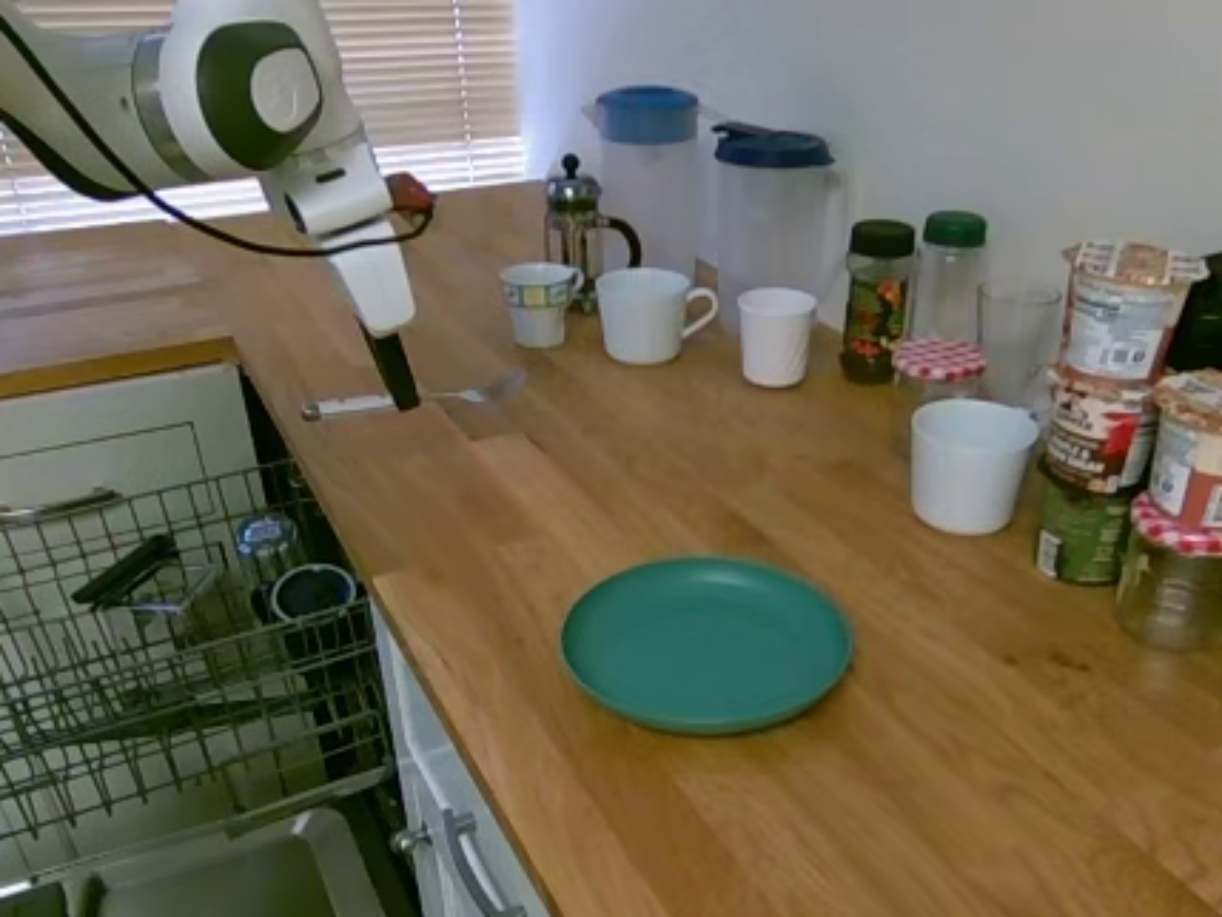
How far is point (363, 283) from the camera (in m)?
0.778
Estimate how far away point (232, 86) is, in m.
0.665
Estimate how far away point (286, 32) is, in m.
0.704
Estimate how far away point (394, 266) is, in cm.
78.3
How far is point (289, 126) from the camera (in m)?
0.704
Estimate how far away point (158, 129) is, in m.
0.676
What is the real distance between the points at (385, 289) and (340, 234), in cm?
4.7
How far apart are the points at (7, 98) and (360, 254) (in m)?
0.221
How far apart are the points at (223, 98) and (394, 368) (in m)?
0.271
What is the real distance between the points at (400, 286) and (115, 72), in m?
0.211
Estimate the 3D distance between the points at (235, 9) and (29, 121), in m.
0.145
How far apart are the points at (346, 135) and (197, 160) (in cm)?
12.9
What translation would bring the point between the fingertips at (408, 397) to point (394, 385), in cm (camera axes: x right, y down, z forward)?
-0.6, -0.5, -2.4
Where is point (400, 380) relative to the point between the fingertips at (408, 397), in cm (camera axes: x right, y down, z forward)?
-0.1, -1.0, -2.5
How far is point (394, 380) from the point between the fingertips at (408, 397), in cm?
2.9
